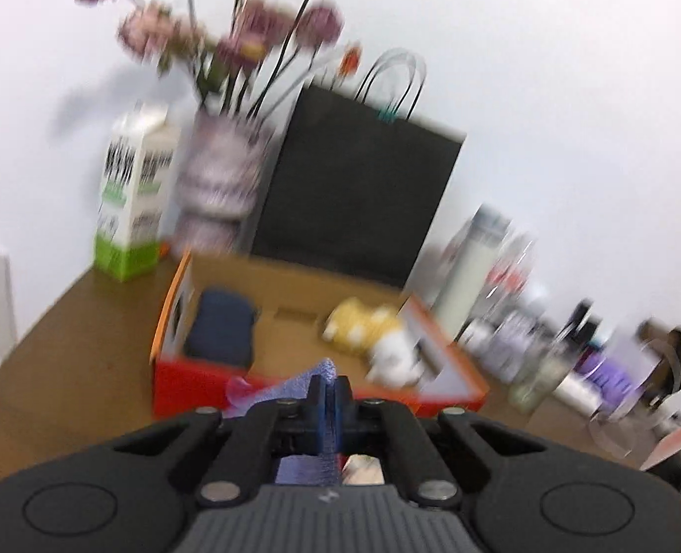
depth check: the surface at (396,33) beyond the surface at (114,476)? (Y/N)
Answer:
Y.
What's the distance from my viewpoint to the surface at (90,178)?
Answer:
22.2 in.
Report the point-to-point distance between the surface at (382,287) and the yellow-and-white plush seen at (369,330).
Answer:
5.7 in.
need distance the surface at (250,157) to the black paper bag seen at (359,184)
Answer:
6.4 in.
At which pixel can you see a milk carton, and how far away, in inches?
Answer:
(135,199), 15.9 in
